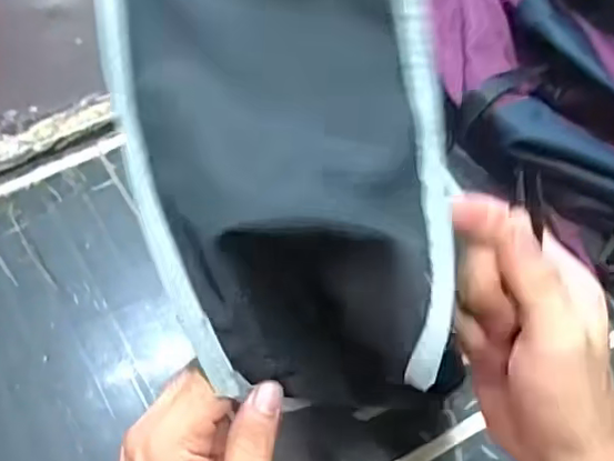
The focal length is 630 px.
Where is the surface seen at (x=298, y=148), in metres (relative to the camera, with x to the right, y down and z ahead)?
(-0.006, -0.037, 0.314)

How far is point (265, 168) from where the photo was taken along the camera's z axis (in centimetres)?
30.5

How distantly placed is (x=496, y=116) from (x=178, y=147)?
44.2 centimetres

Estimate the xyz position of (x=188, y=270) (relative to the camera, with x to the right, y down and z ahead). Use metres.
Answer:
(-0.058, 0.021, 0.302)

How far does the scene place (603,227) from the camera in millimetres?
662

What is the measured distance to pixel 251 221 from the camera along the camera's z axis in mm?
284

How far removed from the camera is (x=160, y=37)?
0.331 meters

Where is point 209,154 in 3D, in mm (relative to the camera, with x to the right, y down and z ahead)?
(-48, -34, 311)

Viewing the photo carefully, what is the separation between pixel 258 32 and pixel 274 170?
0.078 metres

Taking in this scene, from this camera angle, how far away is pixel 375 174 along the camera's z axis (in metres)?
0.321

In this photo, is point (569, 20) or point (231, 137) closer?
point (231, 137)

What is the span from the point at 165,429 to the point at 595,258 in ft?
1.650

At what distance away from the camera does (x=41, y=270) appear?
66.1 centimetres

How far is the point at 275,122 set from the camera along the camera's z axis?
0.319 metres

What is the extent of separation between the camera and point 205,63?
32.9 cm

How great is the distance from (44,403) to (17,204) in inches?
10.67

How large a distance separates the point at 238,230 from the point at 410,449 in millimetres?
339

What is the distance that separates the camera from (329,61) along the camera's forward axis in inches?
13.22

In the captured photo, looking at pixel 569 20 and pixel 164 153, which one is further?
pixel 569 20

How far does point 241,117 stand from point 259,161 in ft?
0.089
